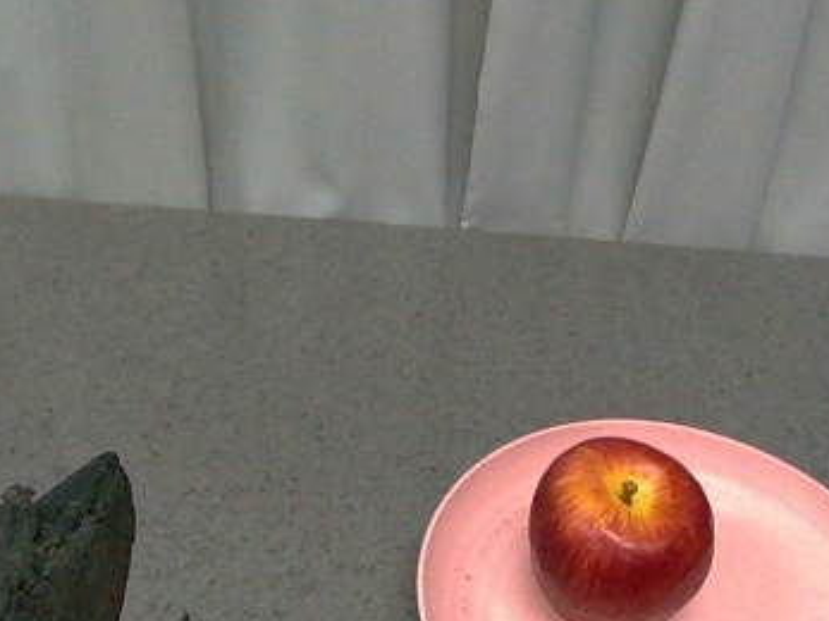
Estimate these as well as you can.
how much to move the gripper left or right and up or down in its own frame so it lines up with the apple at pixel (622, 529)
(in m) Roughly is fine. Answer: Move the gripper 0.07 metres to the right and 0.20 metres down.
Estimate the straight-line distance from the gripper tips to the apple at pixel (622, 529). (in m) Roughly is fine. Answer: It's 0.30 metres.
